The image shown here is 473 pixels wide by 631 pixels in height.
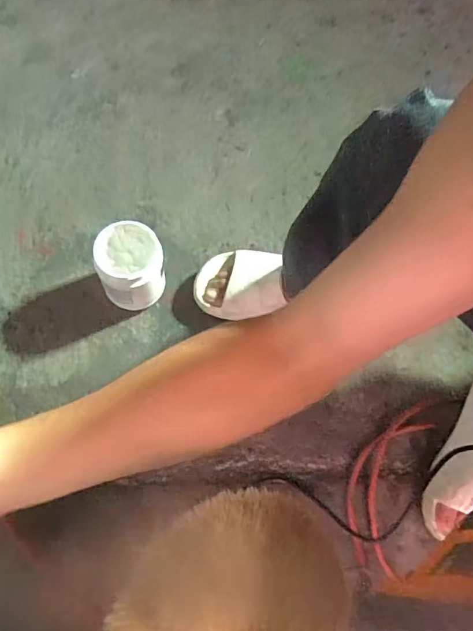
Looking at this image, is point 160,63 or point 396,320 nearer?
point 396,320

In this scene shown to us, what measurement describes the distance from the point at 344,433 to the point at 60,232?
0.587m

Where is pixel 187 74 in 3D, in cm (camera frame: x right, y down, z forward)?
(-9.7, -47.7, 88.6)

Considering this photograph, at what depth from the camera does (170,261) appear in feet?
2.575

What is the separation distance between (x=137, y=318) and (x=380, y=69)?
756mm

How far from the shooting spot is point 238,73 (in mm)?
901

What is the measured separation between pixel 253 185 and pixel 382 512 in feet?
1.934

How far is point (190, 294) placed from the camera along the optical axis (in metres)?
0.763

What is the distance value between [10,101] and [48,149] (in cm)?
15.6

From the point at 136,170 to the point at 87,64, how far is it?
0.240 meters

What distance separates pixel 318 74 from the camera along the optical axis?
92.9 centimetres

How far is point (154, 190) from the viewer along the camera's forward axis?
816mm

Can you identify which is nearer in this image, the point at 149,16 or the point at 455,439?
the point at 455,439

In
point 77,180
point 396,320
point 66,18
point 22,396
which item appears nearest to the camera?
point 396,320

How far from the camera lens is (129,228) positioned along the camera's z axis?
2.169 ft

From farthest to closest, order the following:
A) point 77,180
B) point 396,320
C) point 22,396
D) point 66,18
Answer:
point 66,18, point 77,180, point 22,396, point 396,320

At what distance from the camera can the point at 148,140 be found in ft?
2.708

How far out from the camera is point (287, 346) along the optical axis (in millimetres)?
316

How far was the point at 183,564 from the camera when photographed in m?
0.255

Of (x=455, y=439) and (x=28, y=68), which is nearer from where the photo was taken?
(x=455, y=439)

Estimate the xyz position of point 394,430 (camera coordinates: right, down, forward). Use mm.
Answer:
(247, 179, 713)

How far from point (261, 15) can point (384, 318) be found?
0.857m

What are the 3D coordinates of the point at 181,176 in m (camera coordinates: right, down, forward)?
(-0.102, -0.256, 0.827)
